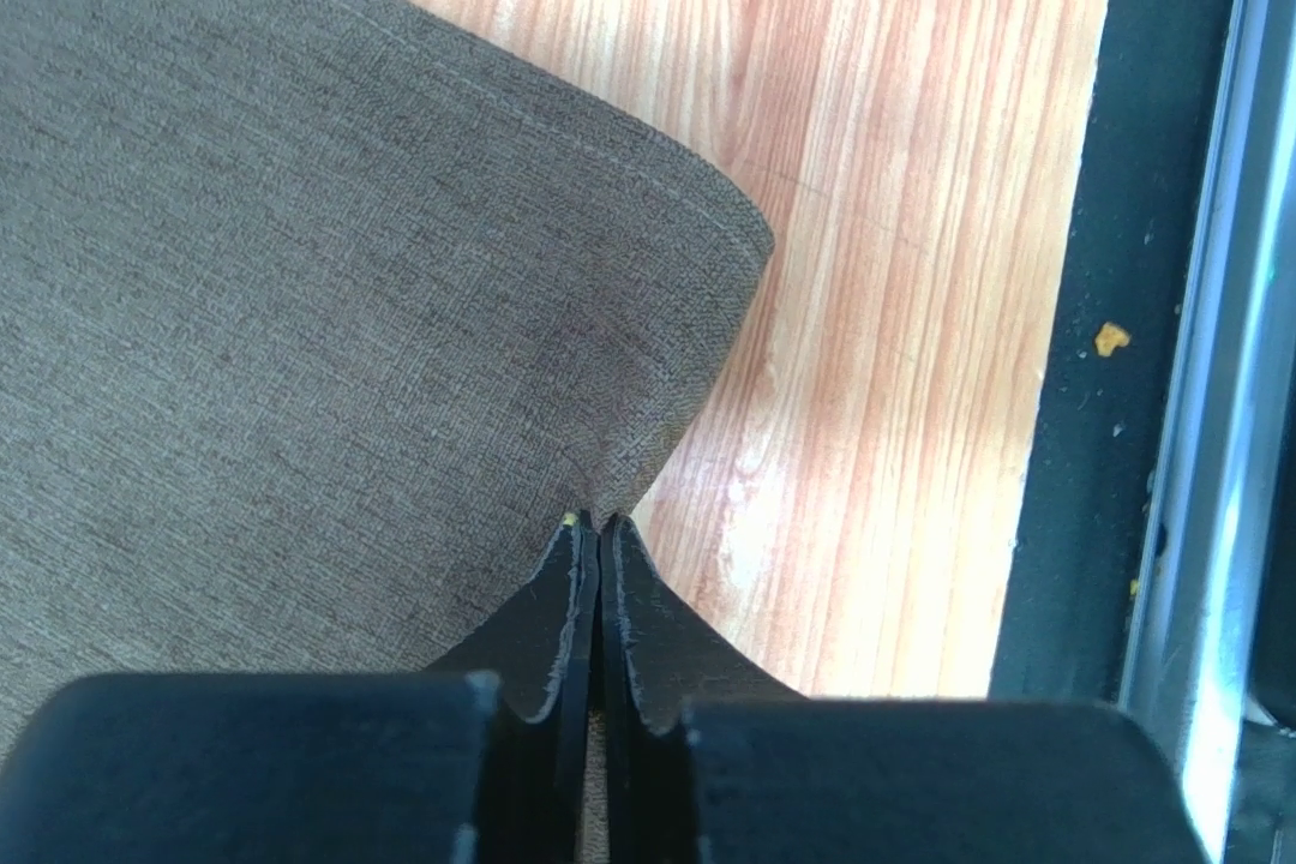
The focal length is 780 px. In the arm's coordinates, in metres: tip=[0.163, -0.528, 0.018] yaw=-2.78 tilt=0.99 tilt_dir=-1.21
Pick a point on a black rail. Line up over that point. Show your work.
Black rail: at (1087, 450)
Going straight down, the gripper lands at: (600, 538)
Offset right in the image: about 0.109 m
Offset up in the image: about 0.021 m
Image right, in the arm's axes = (cos(yaw), sin(yaw)) = (cos(-2.78), sin(-2.78)) = (-0.935, -0.354)
Image up, in the arm's axes = (-sin(yaw), cos(yaw)) = (0.354, -0.935)
Move = offset right * image right + offset up * image up = 0.109 * (-0.935, -0.354) + 0.021 * (0.354, -0.935) = (-0.094, -0.058) m
Goal = tip + move = (0.163, -0.528) + (-0.094, -0.058) = (0.069, -0.586) m
Length of the move = sqrt((-0.094)^2 + (-0.058)^2) = 0.110 m
Lined up before moving (within 0.02 m)? 0.110 >= 0.02, so no
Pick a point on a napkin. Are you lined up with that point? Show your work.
Napkin: at (222, 324)
Going straight down, the gripper lands at: (600, 538)
Offset right in the image: about -0.075 m
Offset up in the image: about 0.042 m
Image right, in the arm's axes = (cos(yaw), sin(yaw)) = (cos(-2.78), sin(-2.78)) = (-0.935, -0.354)
Image up, in the arm's axes = (-sin(yaw), cos(yaw)) = (0.354, -0.935)
Move = offset right * image right + offset up * image up = -0.075 * (-0.935, -0.354) + 0.042 * (0.354, -0.935) = (0.085, -0.013) m
Goal = tip + move = (0.163, -0.528) + (0.085, -0.013) = (0.248, -0.541) m
Length of the move = sqrt(0.085^2 + (-0.013)^2) = 0.086 m
Lined up (within 0.02 m)? 0.086 >= 0.02, so no
